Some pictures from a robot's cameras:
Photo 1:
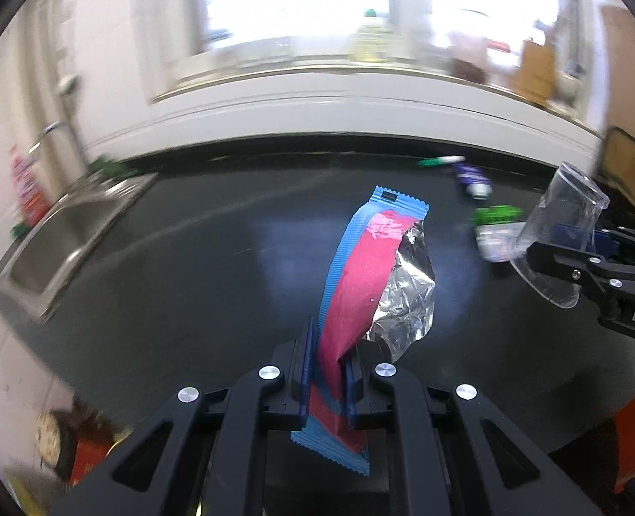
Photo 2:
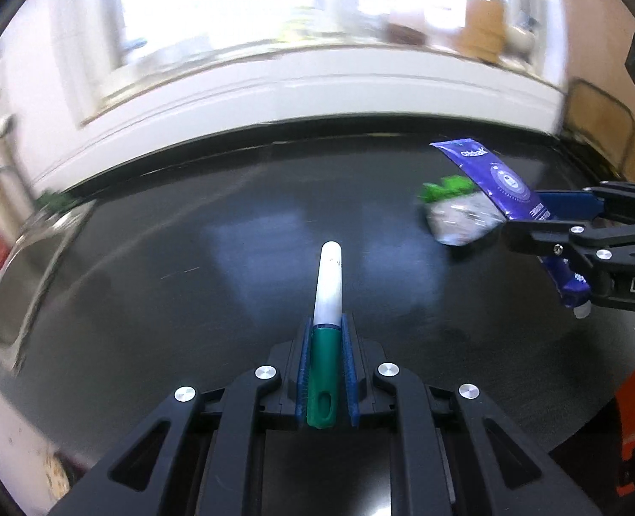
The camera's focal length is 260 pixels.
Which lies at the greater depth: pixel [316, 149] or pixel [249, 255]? Pixel [316, 149]
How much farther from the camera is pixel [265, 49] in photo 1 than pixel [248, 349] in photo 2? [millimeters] 216 mm
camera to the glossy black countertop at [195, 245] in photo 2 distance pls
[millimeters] 277 mm
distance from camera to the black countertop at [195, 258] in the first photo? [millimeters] 292 mm
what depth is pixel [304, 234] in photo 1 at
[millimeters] 310 mm
